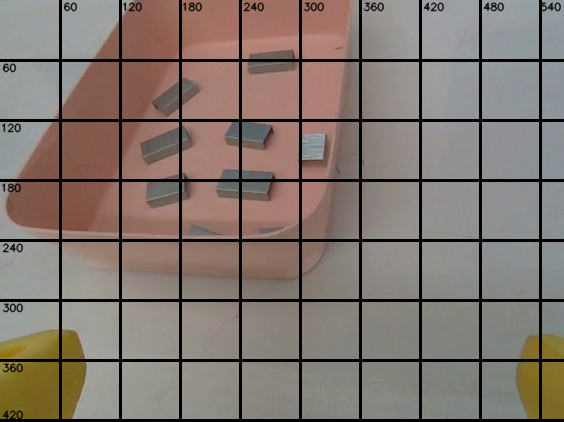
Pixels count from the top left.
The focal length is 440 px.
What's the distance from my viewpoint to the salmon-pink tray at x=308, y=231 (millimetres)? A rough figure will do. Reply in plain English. In camera coordinates, the salmon-pink tray at x=308, y=231 has a depth of 149 millimetres.
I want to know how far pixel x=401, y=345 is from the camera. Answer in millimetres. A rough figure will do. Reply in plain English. The depth of pixel x=401, y=345 is 153 millimetres.
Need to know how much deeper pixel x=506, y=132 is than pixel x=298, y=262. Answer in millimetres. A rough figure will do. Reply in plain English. The extra depth of pixel x=506, y=132 over pixel x=298, y=262 is 31 millimetres.
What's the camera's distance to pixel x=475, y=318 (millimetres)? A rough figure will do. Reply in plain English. In camera coordinates, pixel x=475, y=318 has a depth of 153 millimetres.
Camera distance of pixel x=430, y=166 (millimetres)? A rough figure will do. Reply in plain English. The estimated depth of pixel x=430, y=166 from the camera is 194 millimetres.
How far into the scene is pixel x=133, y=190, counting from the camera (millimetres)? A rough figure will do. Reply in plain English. From where the picture was taken, pixel x=133, y=190 is about 225 millimetres away.
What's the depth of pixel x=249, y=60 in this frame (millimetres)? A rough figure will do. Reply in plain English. Pixel x=249, y=60 lies at roughly 260 millimetres from the camera.
